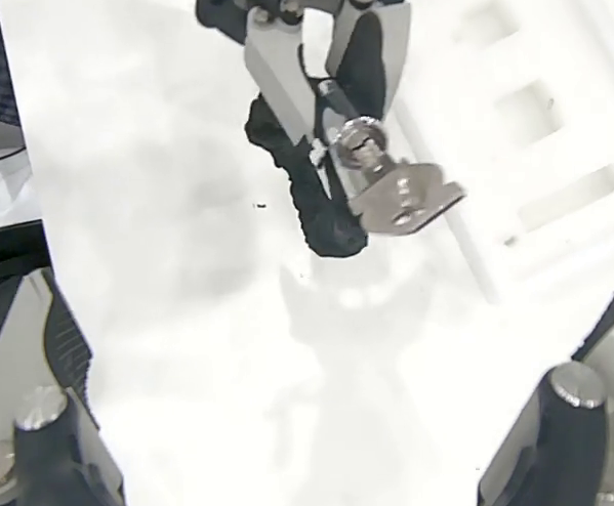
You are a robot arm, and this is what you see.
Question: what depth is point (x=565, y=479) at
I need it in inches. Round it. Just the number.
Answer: 3

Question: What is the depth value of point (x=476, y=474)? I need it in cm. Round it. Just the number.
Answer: 45

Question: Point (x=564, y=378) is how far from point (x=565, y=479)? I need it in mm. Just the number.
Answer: 17

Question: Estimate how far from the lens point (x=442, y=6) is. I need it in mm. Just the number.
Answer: 436

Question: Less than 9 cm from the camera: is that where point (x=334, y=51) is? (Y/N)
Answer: N

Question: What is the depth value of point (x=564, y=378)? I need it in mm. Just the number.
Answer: 79

